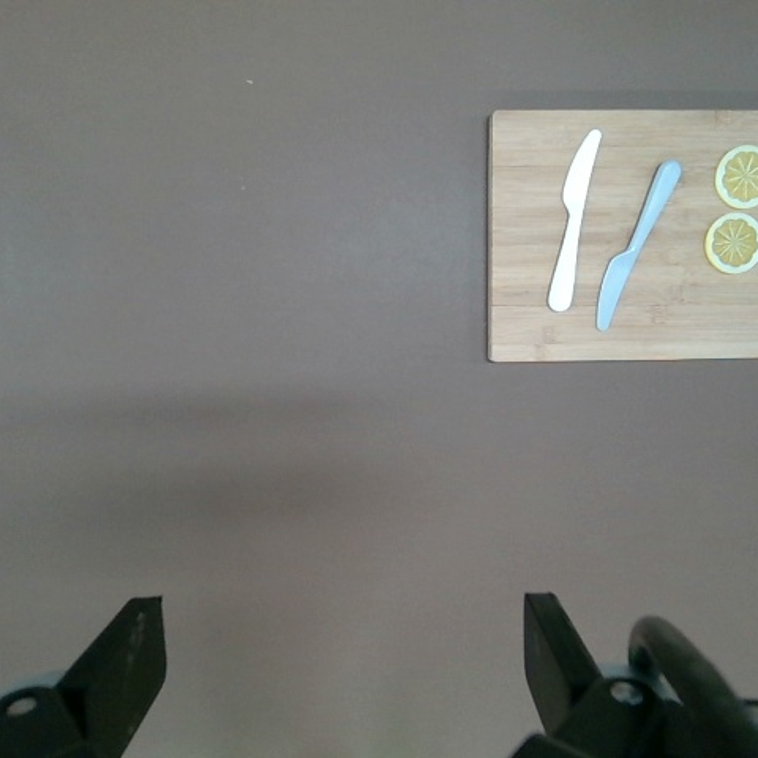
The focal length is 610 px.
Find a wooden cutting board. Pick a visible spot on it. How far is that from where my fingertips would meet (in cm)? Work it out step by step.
Where the fingertips would meet: at (343, 604), depth ≈ 16.4 cm
Wooden cutting board: at (684, 308), depth ≈ 60.4 cm
Forward = object depth − fingertip depth = 60.4 − 16.4 = 44.0 cm
Right of the fingertips ≈ 30.9 cm
Down from the fingertips ≈ -13.2 cm
Straight-line distance = √(forward² + right² + down²) = √(44.0² + 30.9² + (-13.2)²) = 55.4 cm
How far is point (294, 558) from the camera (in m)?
0.632
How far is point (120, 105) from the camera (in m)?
0.575
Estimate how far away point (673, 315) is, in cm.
60.4
